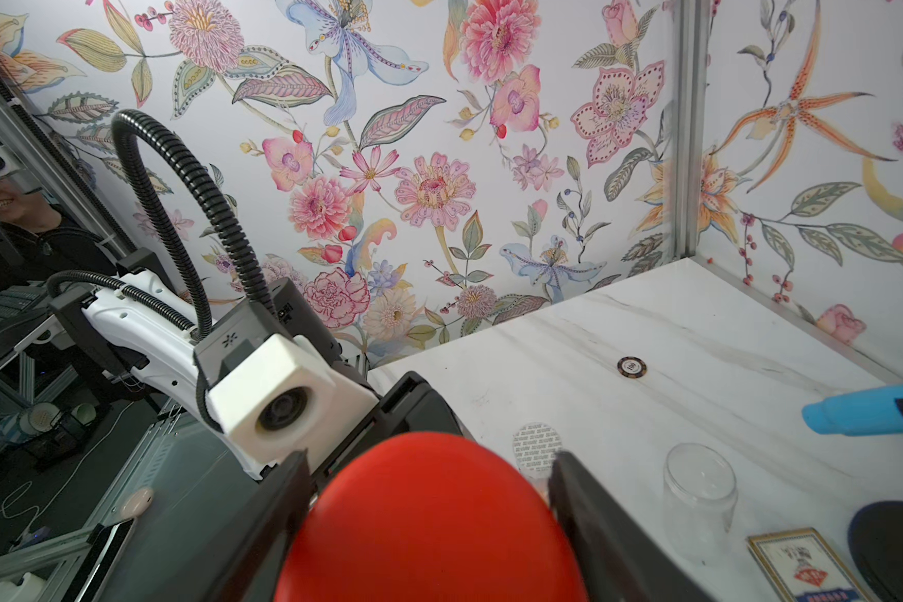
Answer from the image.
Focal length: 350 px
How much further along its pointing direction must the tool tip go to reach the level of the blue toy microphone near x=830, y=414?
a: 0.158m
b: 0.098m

a: 0.158m

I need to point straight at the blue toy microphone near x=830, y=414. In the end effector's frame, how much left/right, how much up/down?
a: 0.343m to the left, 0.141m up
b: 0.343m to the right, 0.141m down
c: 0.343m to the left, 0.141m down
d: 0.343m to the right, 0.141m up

b: 0.343m to the right, 0.141m down

